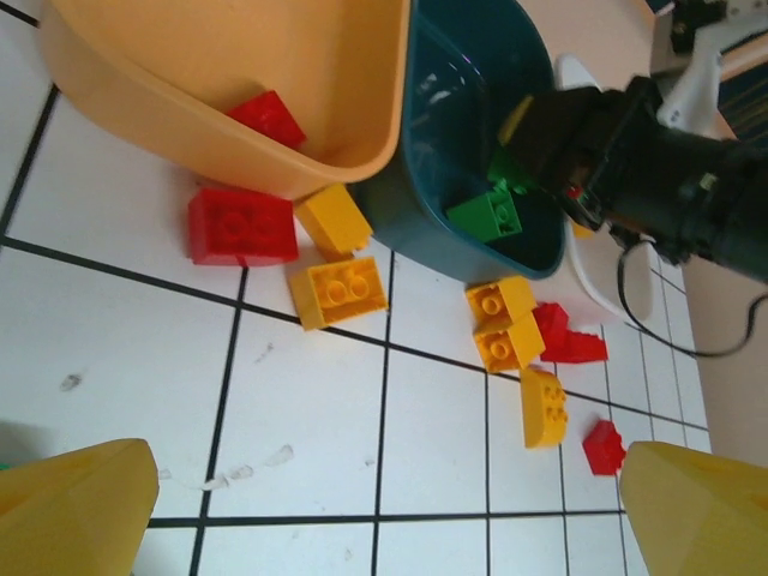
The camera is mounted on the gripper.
To set a sponge in the opposite half of the image from the part of the orange tray near (240, 61), should the robot put it in the left or right half? right
To centre the orange tray near (240, 61), which direction would be productive to pan, right or left? left
